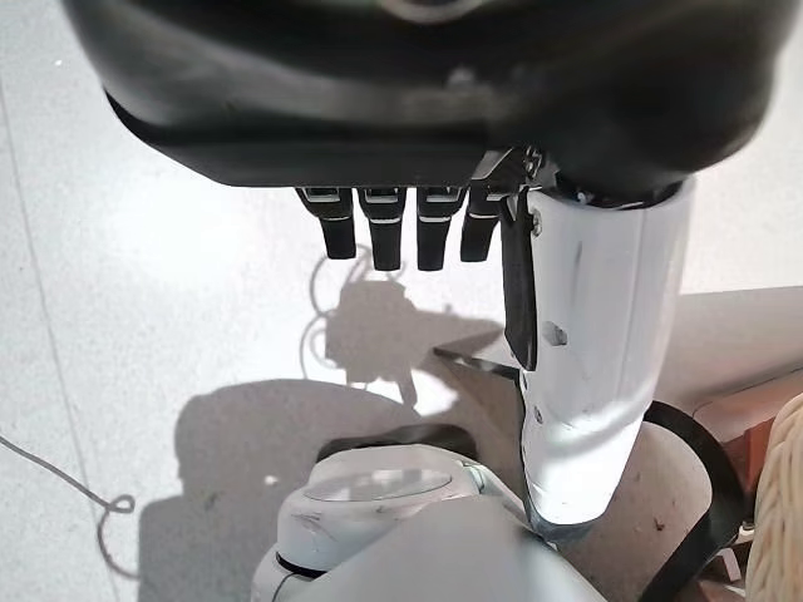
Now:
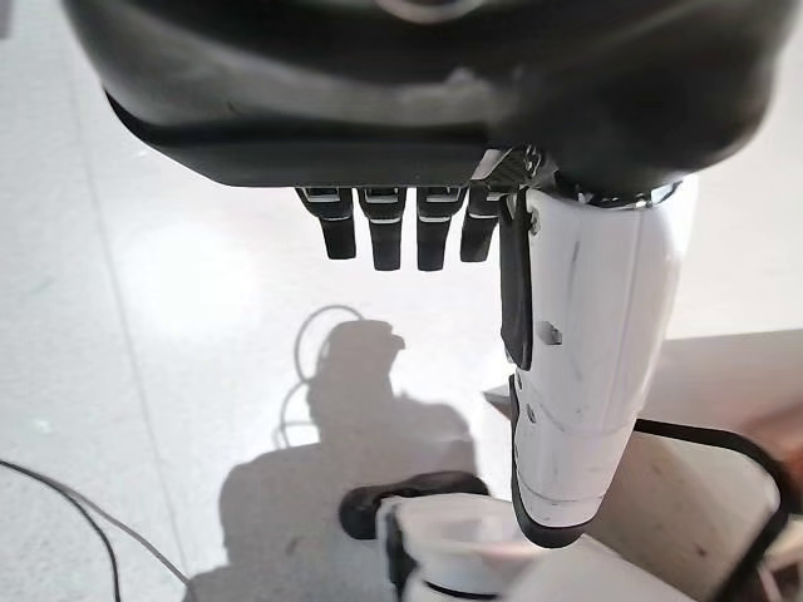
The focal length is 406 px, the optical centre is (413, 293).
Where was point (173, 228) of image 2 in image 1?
[92, 151]
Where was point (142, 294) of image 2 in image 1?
[54, 223]
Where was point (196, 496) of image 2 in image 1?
[108, 443]
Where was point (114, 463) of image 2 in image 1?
[20, 405]
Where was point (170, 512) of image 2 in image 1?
[79, 459]
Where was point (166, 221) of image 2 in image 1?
[84, 143]
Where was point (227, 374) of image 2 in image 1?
[147, 315]
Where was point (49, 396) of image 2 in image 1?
out of view
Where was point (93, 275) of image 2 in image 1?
[0, 200]
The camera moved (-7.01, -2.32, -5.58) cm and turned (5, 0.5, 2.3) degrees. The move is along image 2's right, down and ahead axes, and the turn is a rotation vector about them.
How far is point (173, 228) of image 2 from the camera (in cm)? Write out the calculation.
Match in image 1: (92, 151)
Lens distortion: small
Without the rotation = (92, 151) rotated by (-5, -0.5, -2.3) degrees = (90, 202)
Parallax in x = 90 − 173 = -83 px
Pixels from centre = 90 − 413 = -323 px
Depth = (focal length × move right − pixels from centre × move ahead) / parallax = (406 × (-7.01) − (-323) × (-5.58)) / (-83) = (-2846.06 − 1802.34) / (-83) = -4648.4 / (-83) = 56.0 cm
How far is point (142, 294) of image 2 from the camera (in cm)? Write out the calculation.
Match in image 1: (54, 223)
Lens distortion: small
Without the rotation = (54, 223) rotated by (-5, -0.5, -2.3) degrees = (49, 273)
Parallax in x = 49 − 142 = -93 px
Pixels from centre = 49 − 413 = -364 px
Depth = (focal length × move right − pixels from centre × move ahead) / parallax = (406 × (-7.01) − (-364) × (-5.58)) / (-93) = (-2846.06 − 2031.12) / (-93) = -4877.18 / (-93) = 52.4 cm
